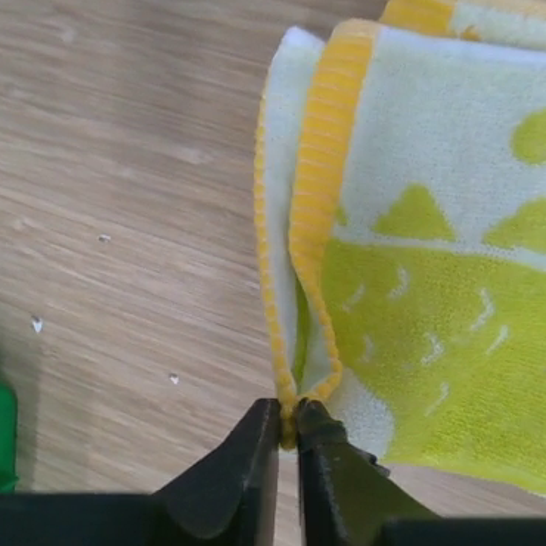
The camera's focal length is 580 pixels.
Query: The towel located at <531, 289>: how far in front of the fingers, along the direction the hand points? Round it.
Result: Roughly 3 cm.
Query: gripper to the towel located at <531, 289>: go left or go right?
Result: Should be right.
